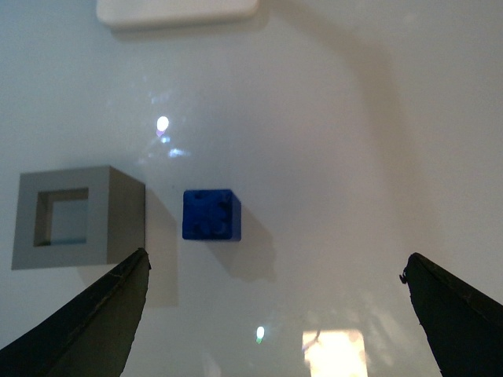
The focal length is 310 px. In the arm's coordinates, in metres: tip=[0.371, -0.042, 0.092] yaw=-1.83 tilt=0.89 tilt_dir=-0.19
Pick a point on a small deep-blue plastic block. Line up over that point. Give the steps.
Small deep-blue plastic block: at (211, 214)
Where the gripper would land: (278, 296)
Offset right in the image ≈ -0.058 m
Offset up in the image ≈ 0.066 m
Image right, in the arm's axes = (cos(yaw), sin(yaw)) = (cos(-1.83), sin(-1.83)) = (-0.256, -0.967)
Image up, in the arm's axes = (-sin(yaw), cos(yaw)) = (0.967, -0.256)
Move = offset right * image right + offset up * image up = -0.058 * (-0.256, -0.967) + 0.066 * (0.967, -0.256) = (0.079, 0.039) m
Goal = tip + move = (0.371, -0.042) + (0.079, 0.039) = (0.450, -0.003) m
Distance to move = sqrt(0.079^2 + 0.039^2) = 0.088 m
Lined up before the move (within 0.02 m)? 0.088 >= 0.02, so no
